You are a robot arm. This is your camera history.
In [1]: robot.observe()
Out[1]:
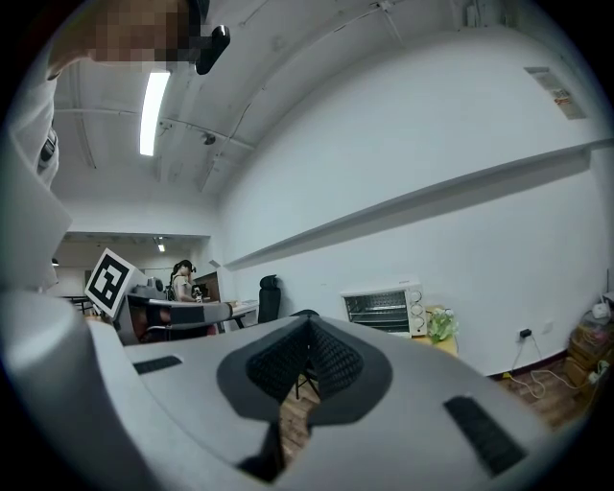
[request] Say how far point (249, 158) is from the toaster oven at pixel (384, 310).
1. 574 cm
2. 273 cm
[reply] 2. 273 cm
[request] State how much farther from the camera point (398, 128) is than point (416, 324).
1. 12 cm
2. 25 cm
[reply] 2. 25 cm
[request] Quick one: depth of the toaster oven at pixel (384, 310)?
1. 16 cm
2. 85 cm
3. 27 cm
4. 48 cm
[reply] 2. 85 cm
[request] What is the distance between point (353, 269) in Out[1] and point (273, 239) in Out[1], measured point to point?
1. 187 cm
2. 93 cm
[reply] 2. 93 cm
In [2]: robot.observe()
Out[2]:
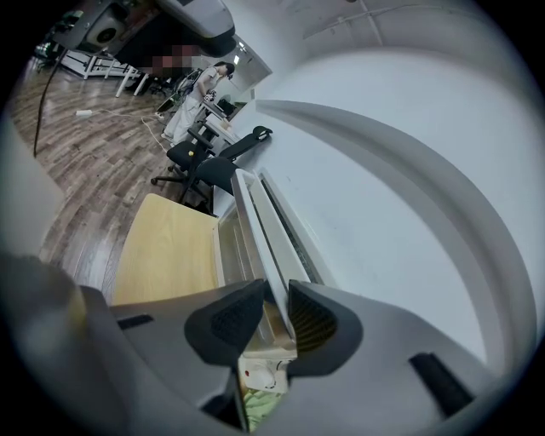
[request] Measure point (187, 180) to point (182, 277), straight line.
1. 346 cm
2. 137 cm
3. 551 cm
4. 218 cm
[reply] 2. 137 cm
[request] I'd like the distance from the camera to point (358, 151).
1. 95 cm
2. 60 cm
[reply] 2. 60 cm
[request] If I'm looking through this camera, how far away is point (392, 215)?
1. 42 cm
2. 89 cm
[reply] 1. 42 cm
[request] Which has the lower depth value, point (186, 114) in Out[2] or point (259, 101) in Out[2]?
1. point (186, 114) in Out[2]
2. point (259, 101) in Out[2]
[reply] 1. point (186, 114) in Out[2]
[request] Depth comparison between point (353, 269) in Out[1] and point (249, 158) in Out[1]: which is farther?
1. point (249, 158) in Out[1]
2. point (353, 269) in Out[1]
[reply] 1. point (249, 158) in Out[1]
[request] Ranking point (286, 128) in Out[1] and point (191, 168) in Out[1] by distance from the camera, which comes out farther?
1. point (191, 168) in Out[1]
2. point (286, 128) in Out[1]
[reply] 1. point (191, 168) in Out[1]
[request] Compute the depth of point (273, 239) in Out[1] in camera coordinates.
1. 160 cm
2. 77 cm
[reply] 1. 160 cm
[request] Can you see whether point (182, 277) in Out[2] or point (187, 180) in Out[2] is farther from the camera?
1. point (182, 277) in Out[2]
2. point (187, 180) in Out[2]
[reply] 2. point (187, 180) in Out[2]
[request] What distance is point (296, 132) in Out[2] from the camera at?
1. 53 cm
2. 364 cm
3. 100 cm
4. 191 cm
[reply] 3. 100 cm
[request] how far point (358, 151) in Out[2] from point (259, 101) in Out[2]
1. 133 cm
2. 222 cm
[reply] 2. 222 cm
